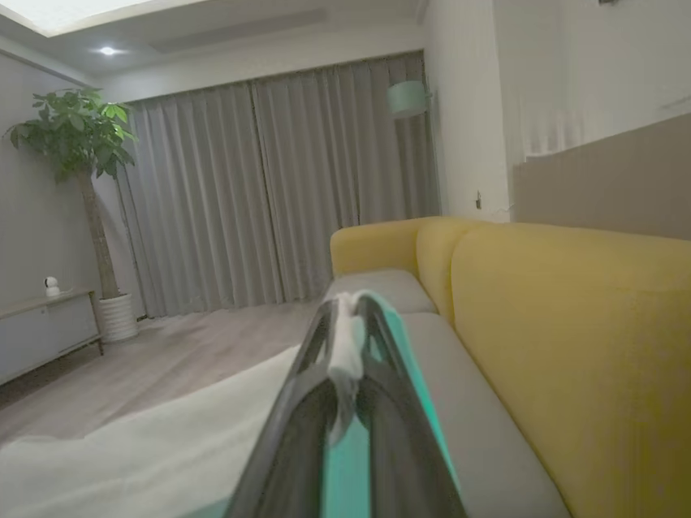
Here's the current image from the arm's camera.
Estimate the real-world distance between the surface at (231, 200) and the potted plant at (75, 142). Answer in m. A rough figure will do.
approx. 1.3 m
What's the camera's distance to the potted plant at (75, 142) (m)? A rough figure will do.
approx. 2.9 m
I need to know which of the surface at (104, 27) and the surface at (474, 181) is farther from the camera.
the surface at (104, 27)
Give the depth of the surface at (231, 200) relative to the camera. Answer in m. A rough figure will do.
approx. 3.8 m
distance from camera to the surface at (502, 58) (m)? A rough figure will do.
approx. 1.7 m
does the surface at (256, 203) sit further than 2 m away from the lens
yes
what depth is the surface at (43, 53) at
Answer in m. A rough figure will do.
approx. 3.0 m
